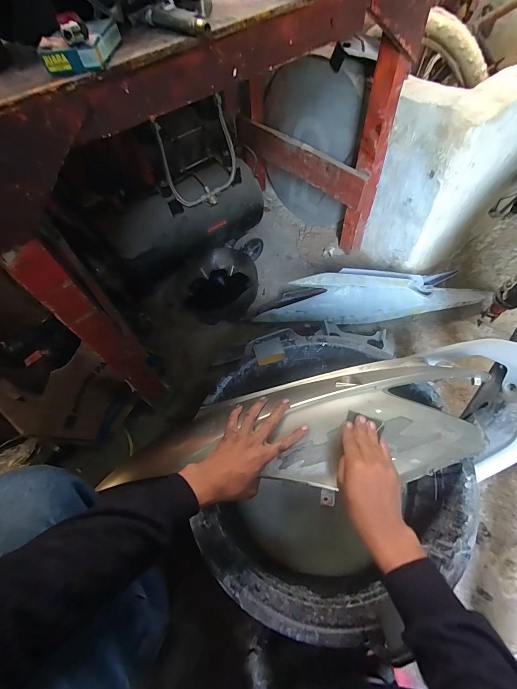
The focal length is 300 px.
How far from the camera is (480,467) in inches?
23.17

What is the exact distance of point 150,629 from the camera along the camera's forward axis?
50.5 cm

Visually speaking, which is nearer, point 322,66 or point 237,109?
point 322,66

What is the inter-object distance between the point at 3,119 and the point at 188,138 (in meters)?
0.53

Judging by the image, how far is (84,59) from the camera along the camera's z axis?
28.2 cm

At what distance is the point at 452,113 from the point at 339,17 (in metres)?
0.32

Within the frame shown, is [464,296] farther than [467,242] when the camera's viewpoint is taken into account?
No

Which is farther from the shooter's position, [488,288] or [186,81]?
[488,288]

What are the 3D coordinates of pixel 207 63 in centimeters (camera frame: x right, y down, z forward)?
(-6.0, -33.0, 35.1)

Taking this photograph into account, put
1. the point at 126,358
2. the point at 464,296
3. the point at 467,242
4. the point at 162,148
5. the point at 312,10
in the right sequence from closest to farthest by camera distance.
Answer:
1. the point at 312,10
2. the point at 126,358
3. the point at 162,148
4. the point at 464,296
5. the point at 467,242

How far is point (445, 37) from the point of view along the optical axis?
28.38 inches

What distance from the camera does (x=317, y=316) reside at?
2.890ft

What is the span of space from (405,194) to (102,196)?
2.503 feet

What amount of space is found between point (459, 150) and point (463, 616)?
0.78 m

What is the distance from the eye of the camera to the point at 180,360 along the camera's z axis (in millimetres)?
894

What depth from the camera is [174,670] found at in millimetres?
566

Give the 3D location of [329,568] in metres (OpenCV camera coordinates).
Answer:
(0.125, 0.391, 0.523)

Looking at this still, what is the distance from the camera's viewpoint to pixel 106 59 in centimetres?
29.8

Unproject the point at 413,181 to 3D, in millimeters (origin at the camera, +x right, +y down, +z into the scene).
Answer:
(385, -404, 744)

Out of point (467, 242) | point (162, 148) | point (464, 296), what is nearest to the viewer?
point (162, 148)

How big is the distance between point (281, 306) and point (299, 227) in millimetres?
402

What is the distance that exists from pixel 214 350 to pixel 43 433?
44.6 cm

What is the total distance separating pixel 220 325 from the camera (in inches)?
36.18
